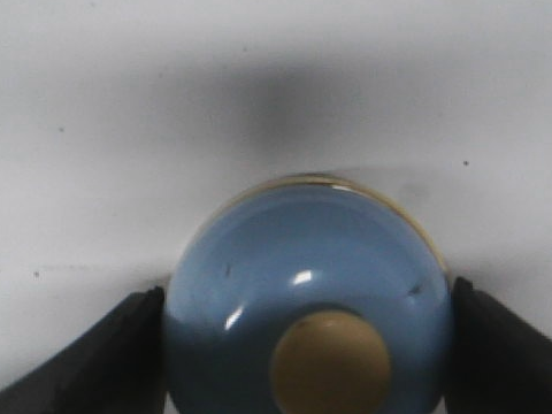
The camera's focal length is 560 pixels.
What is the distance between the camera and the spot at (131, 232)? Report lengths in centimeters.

About 13.7 cm.

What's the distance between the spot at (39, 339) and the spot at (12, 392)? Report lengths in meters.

About 0.061 m.

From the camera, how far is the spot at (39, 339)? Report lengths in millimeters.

About 136 mm.

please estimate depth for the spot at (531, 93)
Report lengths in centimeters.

About 14.2 cm.

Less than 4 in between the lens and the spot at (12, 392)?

Yes.

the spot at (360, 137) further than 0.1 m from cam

Yes.

